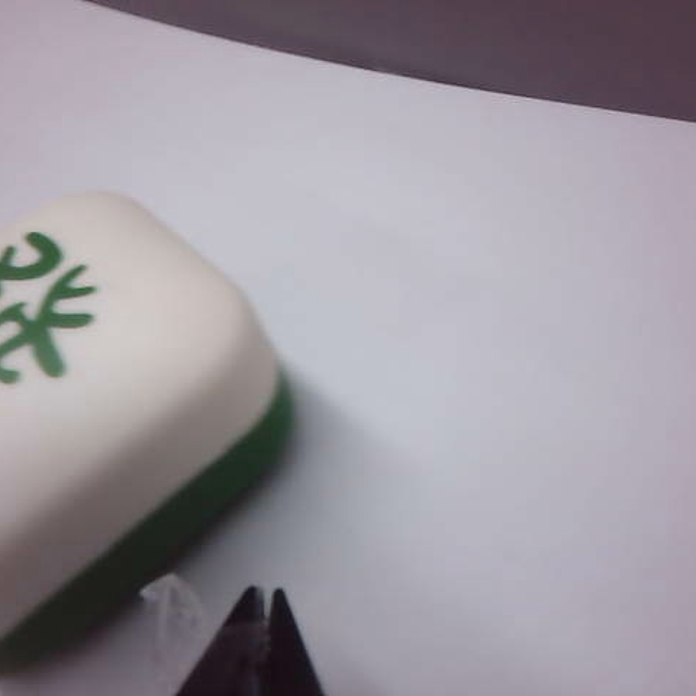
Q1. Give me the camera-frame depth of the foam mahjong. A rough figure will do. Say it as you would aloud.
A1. thirteen centimetres

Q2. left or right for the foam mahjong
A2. left

